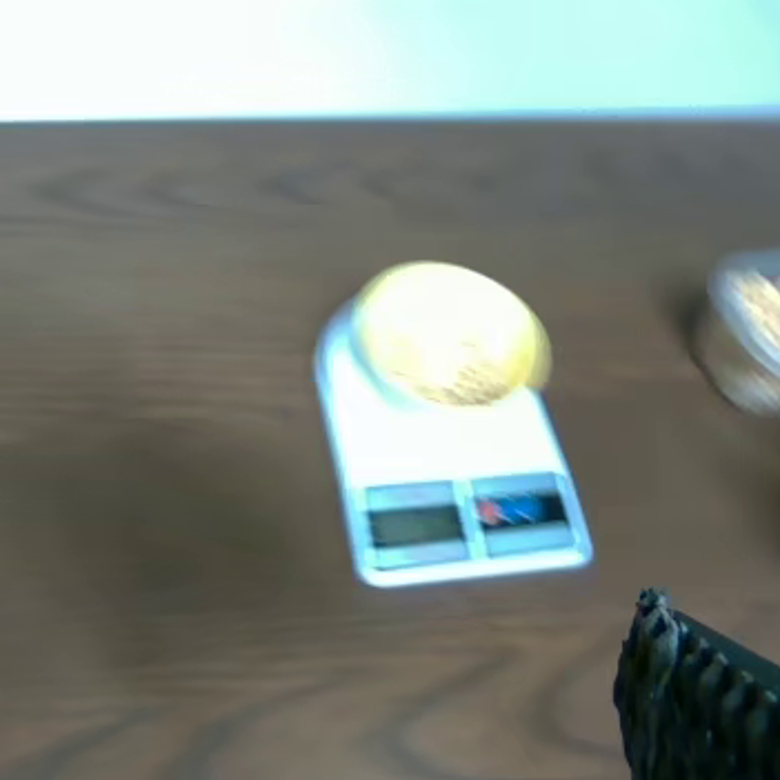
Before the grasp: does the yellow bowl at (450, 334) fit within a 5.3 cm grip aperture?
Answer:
No
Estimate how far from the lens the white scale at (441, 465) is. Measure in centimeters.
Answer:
About 47.9 cm
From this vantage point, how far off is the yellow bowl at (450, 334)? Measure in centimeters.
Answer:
About 51.4 cm
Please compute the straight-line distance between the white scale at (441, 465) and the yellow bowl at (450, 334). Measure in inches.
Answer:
About 3.8 in
